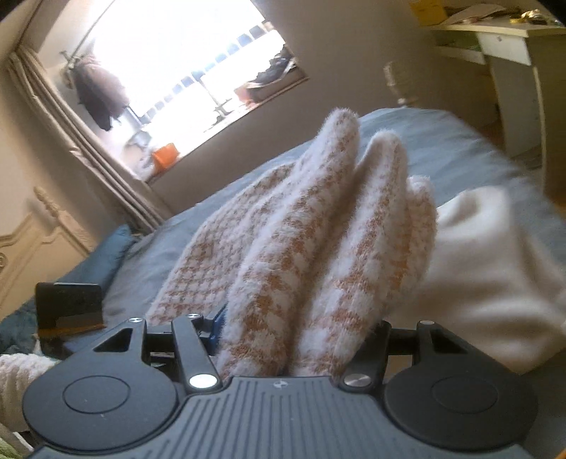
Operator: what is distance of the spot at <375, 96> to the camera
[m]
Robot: 1.196 metres
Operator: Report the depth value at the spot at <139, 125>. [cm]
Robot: 217.4 centimetres
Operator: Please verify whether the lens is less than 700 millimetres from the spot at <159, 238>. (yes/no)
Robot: no
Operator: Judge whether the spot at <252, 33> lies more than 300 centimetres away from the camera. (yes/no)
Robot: no
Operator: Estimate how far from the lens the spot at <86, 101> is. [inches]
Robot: 60.0 inches
